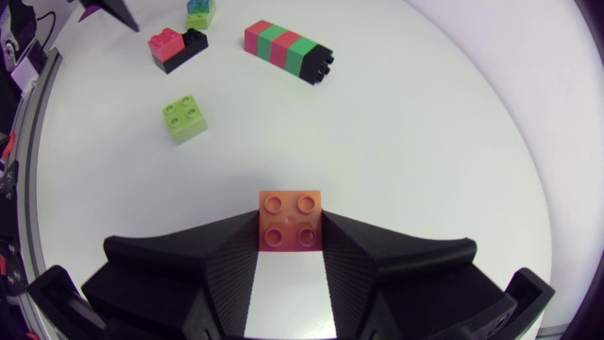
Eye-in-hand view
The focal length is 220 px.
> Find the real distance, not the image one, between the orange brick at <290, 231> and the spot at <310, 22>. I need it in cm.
30.0
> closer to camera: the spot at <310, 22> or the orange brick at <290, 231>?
orange brick at <290, 231>
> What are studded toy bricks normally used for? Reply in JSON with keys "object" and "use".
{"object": "studded toy bricks", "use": "building things by stacking them together"}
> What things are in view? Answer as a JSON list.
["orange brick", "lime green brick", "red brick on a black brick", "row of red, green and black bricks", "blue and green bricks", "white table", "black gripper"]
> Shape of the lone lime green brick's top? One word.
Square
